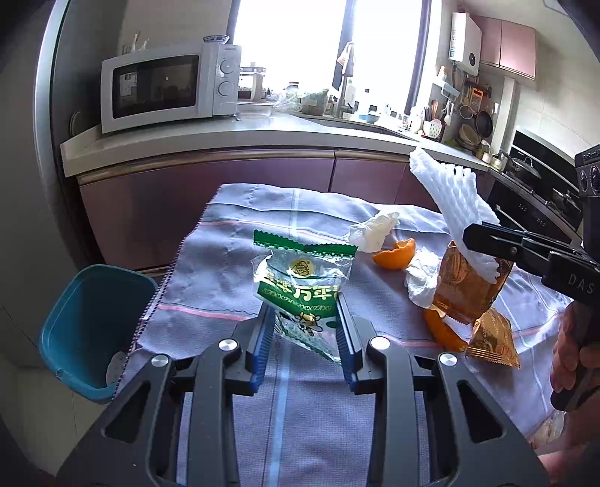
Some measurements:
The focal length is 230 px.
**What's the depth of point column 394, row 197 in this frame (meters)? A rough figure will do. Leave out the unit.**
0.87

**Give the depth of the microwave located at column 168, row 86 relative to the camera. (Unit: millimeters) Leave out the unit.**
467

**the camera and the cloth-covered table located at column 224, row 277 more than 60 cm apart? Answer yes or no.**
no

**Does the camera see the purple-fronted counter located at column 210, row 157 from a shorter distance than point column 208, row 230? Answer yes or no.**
no

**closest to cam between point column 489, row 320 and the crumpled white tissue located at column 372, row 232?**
point column 489, row 320

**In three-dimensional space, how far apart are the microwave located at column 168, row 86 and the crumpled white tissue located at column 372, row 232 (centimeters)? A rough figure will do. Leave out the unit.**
66

